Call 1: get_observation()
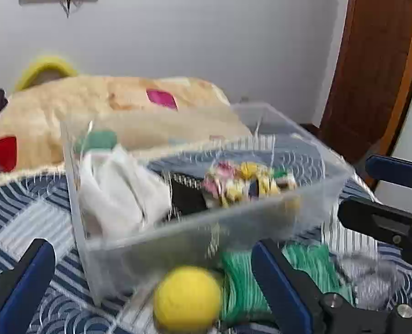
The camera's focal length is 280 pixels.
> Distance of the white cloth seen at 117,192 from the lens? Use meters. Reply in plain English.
Along the camera's viewing axis, the white cloth seen at 117,192 is 0.191 m out.
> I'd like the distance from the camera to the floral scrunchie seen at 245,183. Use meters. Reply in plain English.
Seen from the camera, the floral scrunchie seen at 245,183 lies at a depth of 0.242 m.
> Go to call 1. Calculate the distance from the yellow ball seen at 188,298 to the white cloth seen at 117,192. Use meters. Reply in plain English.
The yellow ball seen at 188,298 and the white cloth seen at 117,192 are 0.089 m apart.
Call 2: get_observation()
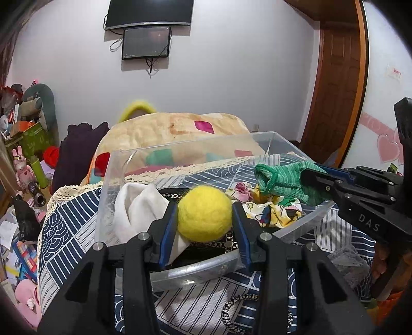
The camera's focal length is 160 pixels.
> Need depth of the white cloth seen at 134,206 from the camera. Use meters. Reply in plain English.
In camera coordinates, the white cloth seen at 134,206 has a depth of 0.115 m.
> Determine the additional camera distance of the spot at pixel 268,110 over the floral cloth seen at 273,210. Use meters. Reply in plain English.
The spot at pixel 268,110 is farther from the camera than the floral cloth seen at 273,210 by 1.596 m.
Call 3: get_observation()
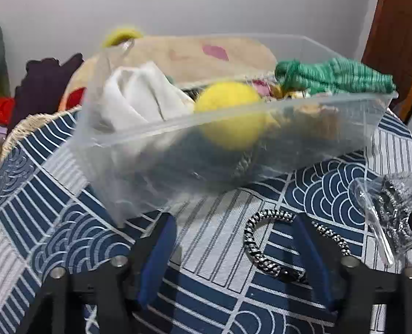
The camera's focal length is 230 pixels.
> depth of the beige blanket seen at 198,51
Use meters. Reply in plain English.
By my estimate, the beige blanket seen at 198,51 is 0.238 m from the camera.
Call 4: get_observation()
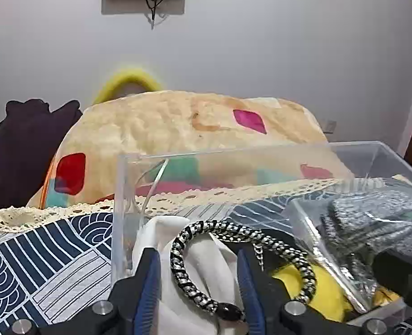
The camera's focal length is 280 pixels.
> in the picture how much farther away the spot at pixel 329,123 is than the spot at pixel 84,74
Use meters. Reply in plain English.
The difference in camera distance, the spot at pixel 329,123 minus the spot at pixel 84,74, is 0.446 m.
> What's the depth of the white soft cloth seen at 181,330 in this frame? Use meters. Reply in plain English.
The range from the camera to the white soft cloth seen at 181,330 is 0.107 m.
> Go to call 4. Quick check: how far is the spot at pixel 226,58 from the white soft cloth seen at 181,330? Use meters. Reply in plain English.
The actual distance between the spot at pixel 226,58 and the white soft cloth seen at 181,330 is close to 1.472 m.
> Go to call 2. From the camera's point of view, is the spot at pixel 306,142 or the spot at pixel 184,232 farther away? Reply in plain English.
Of the pair the spot at pixel 184,232 and the spot at pixel 306,142, the one farther out is the spot at pixel 306,142.
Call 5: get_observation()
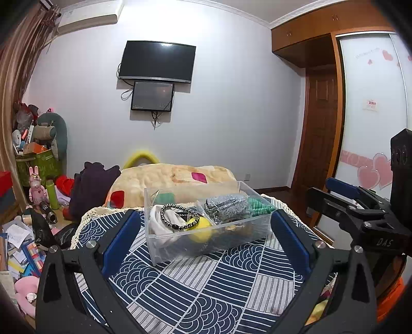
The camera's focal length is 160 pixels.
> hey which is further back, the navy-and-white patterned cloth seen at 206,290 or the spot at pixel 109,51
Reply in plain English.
Of the navy-and-white patterned cloth seen at 206,290 and the spot at pixel 109,51, the one farther from the camera is the spot at pixel 109,51.
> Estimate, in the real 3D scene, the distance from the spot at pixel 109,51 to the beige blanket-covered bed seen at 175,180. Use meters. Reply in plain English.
The segment joining the spot at pixel 109,51 and the beige blanket-covered bed seen at 175,180 has a length of 1.529 m.
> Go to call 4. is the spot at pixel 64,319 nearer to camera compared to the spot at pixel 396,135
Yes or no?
Yes.
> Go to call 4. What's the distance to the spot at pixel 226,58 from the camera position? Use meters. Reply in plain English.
The distance from the camera to the spot at pixel 226,58 is 1.416 m.
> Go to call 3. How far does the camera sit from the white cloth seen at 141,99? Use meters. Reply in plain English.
Along the camera's viewing axis, the white cloth seen at 141,99 is 0.136 m out.
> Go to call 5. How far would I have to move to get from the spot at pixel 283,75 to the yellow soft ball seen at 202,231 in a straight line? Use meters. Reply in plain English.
The estimated distance from the yellow soft ball seen at 202,231 to the spot at pixel 283,75 is 2.382 m.
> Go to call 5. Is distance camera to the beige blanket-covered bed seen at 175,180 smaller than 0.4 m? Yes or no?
No.
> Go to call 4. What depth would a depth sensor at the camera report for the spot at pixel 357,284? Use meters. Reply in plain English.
Measured from the camera, the spot at pixel 357,284 is 0.121 m away.
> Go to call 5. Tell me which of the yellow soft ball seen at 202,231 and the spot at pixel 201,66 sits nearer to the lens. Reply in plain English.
Depth-wise, of the yellow soft ball seen at 202,231 and the spot at pixel 201,66, the nearer is the yellow soft ball seen at 202,231.
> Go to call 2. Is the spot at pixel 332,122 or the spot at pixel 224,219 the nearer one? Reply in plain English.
Of the spot at pixel 332,122 and the spot at pixel 224,219, the lower depth value goes to the spot at pixel 224,219.
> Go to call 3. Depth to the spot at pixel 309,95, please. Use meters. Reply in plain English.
The spot at pixel 309,95 appears at a camera distance of 0.162 m.
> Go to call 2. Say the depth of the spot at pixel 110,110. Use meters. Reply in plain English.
In camera coordinates, the spot at pixel 110,110 has a depth of 1.182 m.
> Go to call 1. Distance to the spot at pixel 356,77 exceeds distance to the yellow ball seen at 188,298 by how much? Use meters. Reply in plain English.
Along the viewing axis, the spot at pixel 356,77 lies beyond the yellow ball seen at 188,298 by 1.797 m.
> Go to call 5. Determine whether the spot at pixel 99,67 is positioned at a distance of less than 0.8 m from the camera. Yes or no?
No.
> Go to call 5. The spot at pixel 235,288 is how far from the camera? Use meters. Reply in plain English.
The picture puts the spot at pixel 235,288 at a depth of 0.192 m.
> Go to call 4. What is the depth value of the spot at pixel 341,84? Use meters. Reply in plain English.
Seen from the camera, the spot at pixel 341,84 lies at a depth of 1.610 m.
